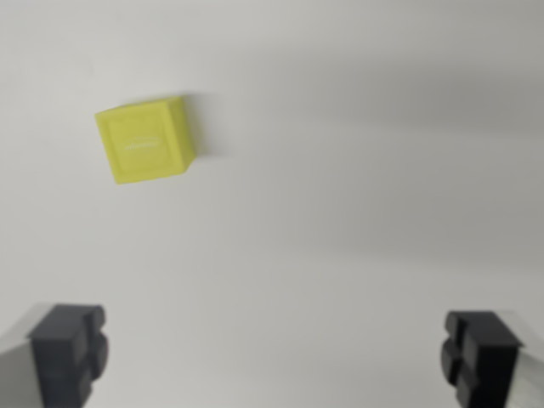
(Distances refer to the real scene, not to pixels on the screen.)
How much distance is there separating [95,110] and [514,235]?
1.294ft

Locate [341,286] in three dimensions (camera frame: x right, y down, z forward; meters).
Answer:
(0.062, 0.079, 0.422)

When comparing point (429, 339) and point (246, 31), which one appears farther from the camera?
point (429, 339)

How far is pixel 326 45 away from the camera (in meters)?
0.352

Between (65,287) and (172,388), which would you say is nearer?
(65,287)

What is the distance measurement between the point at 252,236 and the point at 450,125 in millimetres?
202

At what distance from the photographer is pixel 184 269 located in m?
0.412

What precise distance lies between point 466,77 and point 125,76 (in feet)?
0.927

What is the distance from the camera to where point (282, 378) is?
0.456 meters

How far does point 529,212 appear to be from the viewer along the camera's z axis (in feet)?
1.322

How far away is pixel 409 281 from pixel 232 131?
0.734ft

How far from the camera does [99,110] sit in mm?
362

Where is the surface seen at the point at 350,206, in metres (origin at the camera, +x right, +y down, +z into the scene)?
(0.066, 0.001, 0.396)

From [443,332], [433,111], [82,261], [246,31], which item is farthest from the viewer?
[443,332]

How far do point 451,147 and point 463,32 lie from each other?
0.094 metres

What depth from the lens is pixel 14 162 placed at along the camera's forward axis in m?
0.374

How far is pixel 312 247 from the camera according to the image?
0.409 metres

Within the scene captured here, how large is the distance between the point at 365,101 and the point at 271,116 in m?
0.080

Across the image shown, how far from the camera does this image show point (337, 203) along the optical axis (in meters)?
0.395

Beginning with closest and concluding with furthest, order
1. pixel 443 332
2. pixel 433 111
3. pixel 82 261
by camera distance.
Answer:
pixel 433 111 → pixel 82 261 → pixel 443 332

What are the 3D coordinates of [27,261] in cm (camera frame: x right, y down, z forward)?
(-23.3, 5.2, 40.3)

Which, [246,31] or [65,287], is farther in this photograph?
[65,287]

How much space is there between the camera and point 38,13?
0.337 meters
